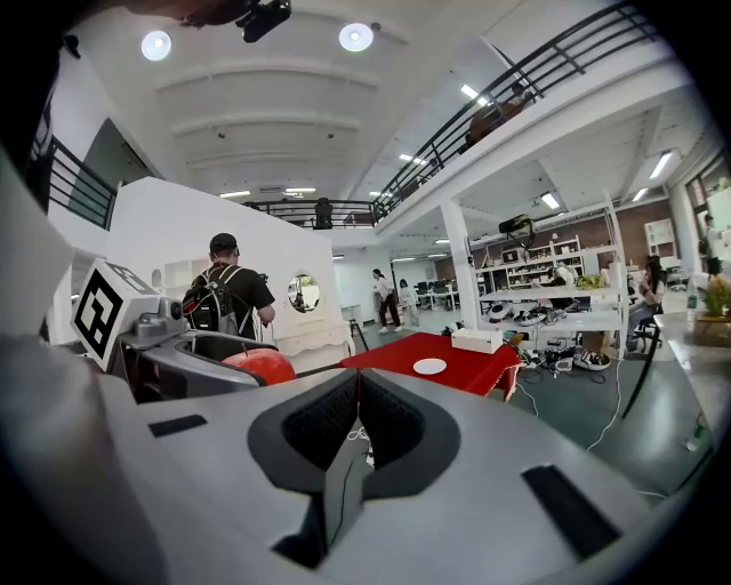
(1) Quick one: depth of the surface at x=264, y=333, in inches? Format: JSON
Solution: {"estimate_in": 80.2}
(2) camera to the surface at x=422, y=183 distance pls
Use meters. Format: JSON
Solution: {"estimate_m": 3.288}
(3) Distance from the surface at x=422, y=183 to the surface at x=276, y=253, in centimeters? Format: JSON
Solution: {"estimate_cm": 319.9}
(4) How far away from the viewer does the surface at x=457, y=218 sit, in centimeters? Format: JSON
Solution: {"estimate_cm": 245.9}
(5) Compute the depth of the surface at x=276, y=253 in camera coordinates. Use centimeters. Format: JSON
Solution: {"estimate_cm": 228.9}
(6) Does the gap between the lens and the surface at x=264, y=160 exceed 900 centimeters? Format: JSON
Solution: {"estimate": false}
